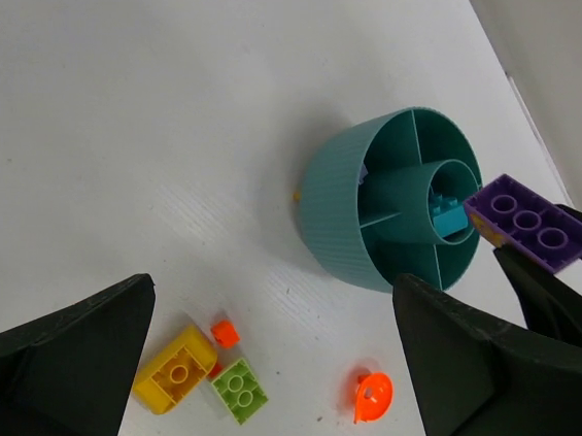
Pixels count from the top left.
Sweeping the purple brick near (x=506, y=211) away from the lime green brick near (x=238, y=388) means moving it which way in the image, right or left?
right
Which side should I shove the purple brick near (x=506, y=211) from, left or right, so it slides out of the frame across the closer side edge?
left
Ranking the objects by how close they appear to the image's bottom edge, closest first, does the purple brick near (x=506, y=211) rank above the lime green brick near (x=238, y=388)?
no
